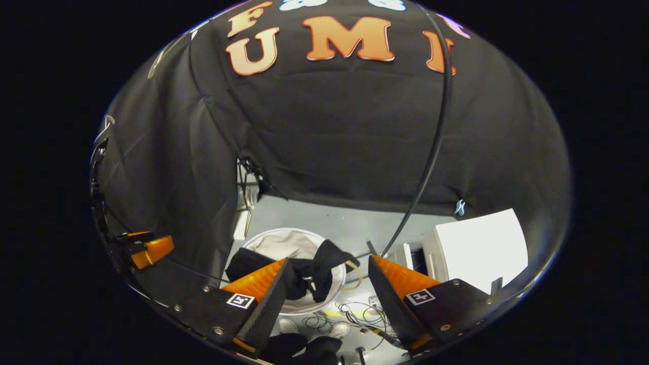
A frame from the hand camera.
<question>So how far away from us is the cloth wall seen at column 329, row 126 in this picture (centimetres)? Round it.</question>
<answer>81 cm</answer>
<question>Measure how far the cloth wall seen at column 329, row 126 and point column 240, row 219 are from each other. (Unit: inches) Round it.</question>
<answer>44 in</answer>
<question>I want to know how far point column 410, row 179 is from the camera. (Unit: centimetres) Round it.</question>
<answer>99 cm</answer>
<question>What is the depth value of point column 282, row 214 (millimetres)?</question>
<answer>1325 mm</answer>
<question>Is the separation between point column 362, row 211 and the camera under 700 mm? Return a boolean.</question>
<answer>False</answer>
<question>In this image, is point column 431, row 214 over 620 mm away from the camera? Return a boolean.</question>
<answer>True</answer>
